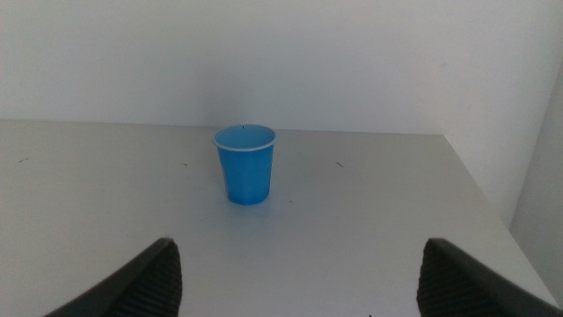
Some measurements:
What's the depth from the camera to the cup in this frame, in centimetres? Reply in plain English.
The picture puts the cup at a depth of 41.4cm.
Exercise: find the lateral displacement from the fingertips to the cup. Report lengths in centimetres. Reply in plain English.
The arm's lateral step to align the jaws with the cup is 4.4cm left.
